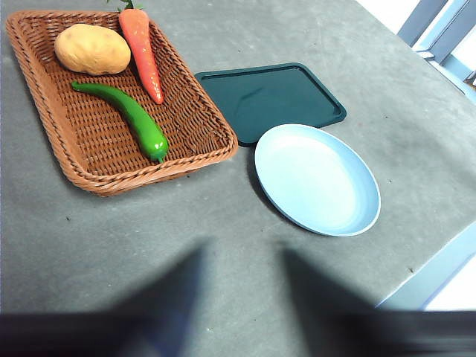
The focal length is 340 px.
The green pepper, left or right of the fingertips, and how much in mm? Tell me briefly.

For the green pepper: 142 millimetres left.

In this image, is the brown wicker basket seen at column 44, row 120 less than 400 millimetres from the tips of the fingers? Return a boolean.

True

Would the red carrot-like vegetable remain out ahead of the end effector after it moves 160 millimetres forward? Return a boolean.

True

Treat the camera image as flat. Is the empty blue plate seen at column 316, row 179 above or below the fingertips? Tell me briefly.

The empty blue plate seen at column 316, row 179 appears above the fingertips in the camera image.

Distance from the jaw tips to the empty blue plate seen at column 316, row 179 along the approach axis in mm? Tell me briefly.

The empty blue plate is 367 millimetres ahead.

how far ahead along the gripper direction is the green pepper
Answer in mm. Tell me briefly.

Around 302 millimetres to go.

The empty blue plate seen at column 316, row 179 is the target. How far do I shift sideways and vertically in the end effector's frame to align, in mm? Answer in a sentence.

It's 111 millimetres right and 109 millimetres down in the gripper's frame.

